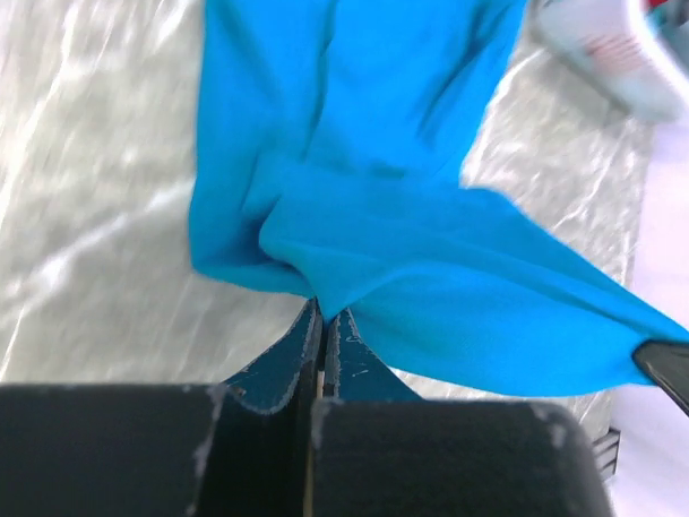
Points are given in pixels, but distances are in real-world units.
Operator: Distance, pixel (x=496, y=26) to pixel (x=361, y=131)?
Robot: Around 0.150 meters
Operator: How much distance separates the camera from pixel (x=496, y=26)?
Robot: Around 0.342 meters
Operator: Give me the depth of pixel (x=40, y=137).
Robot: Around 0.202 meters
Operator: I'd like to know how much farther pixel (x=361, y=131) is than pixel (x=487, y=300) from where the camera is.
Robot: Around 0.108 meters
